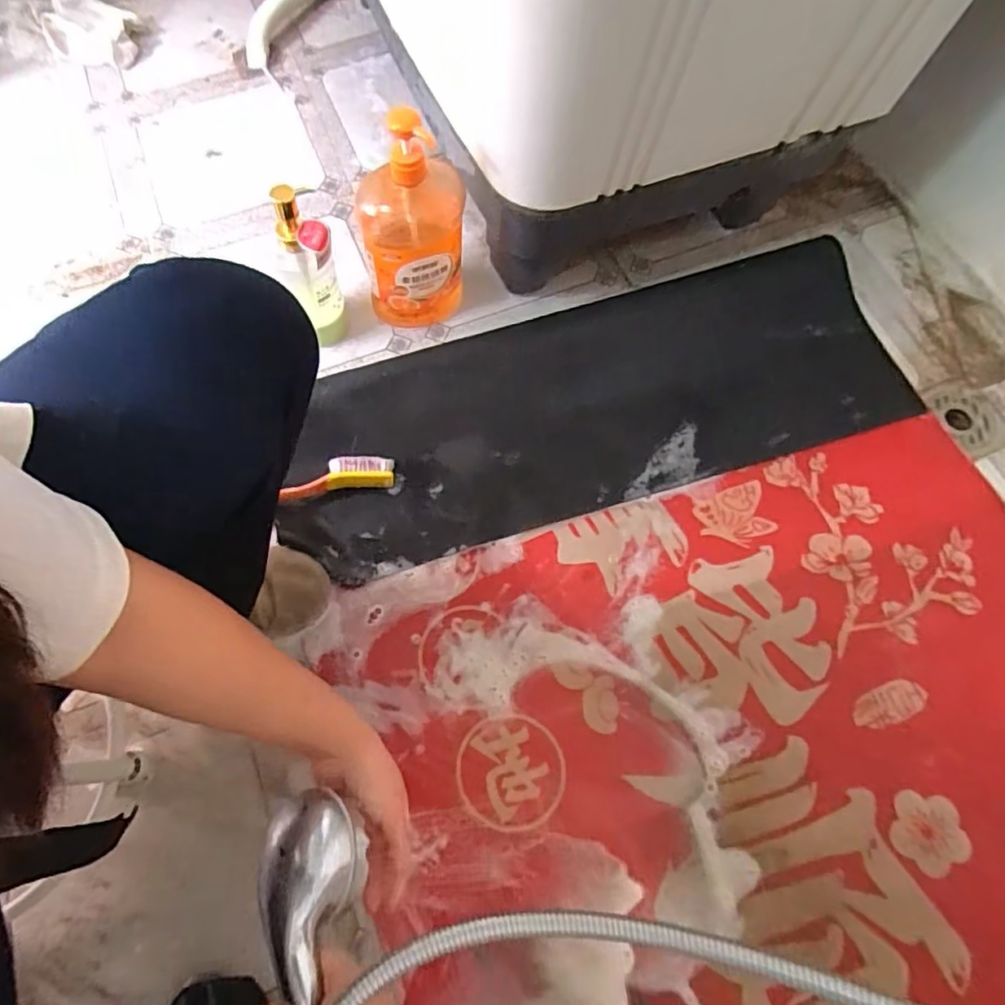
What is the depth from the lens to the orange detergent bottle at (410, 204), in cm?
69.2
